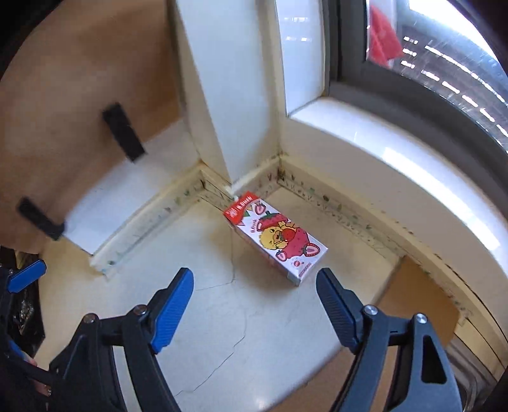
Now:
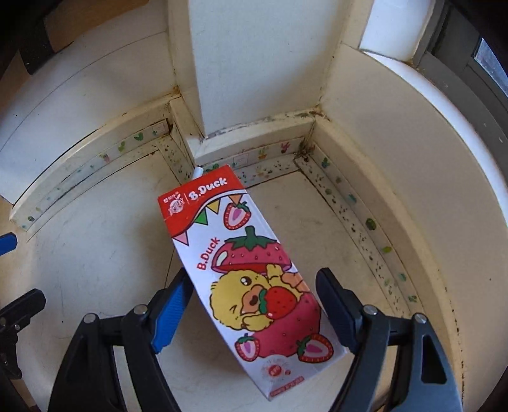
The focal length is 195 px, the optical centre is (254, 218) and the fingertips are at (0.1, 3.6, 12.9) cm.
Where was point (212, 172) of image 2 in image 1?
[242, 197]
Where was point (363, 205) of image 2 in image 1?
[318, 190]
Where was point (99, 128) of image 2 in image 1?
[160, 191]
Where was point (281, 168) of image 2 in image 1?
[272, 188]
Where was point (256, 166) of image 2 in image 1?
[259, 191]
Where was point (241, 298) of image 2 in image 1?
[272, 237]
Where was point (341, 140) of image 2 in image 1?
[296, 163]
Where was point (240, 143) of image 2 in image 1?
[249, 182]
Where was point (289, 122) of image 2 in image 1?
[268, 164]
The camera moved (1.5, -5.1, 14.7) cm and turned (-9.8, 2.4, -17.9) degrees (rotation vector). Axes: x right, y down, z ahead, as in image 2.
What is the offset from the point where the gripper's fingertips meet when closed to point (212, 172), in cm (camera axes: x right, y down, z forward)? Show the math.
In image 1: (242, 197)
Lens distortion: small
Without the rotation = (242, 197) rotated by (9.8, -2.4, 17.9) degrees = (246, 159)
Shift in x = 246 - 212 = 34 px
Pixels from centre = 246 - 254 = -8 px
Depth = (focal length * move right - pixels from centre * move ahead) / shift = (195 * 1.5 - (-8) * 14.7) / 34 = (292.5 - (-117.6)) / 34 = 410.1 / 34 = 12.1 cm
Right of the camera = (x - centre x) * depth / focal length = (212 - 254) * 12.1 / 195 = -2.6 cm
Down from the camera = (y - centre y) * depth / focal length = (172 - 218) * 12.1 / 195 = -2.9 cm
From the fingertips = (right, down, depth) - fingertips = (-2.6, -2.9, 12.1) - (0.1, 3.6, 12.9) = (-2.7, -6.5, -0.8) cm
Between the fingers? no
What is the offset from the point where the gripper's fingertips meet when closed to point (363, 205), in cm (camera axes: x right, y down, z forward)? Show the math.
In image 1: (318, 190)
Lens distortion: too large to triangulate
Depth ~ 14.6 cm
Right of the camera ~ 9.2 cm
Down from the camera ~ -1.1 cm
From the fingertips = (right, down, depth) - fingertips = (9.2, -1.1, 14.6) - (0.1, 3.6, 12.9) = (9.1, -4.7, 1.7) cm
Between the fingers? no
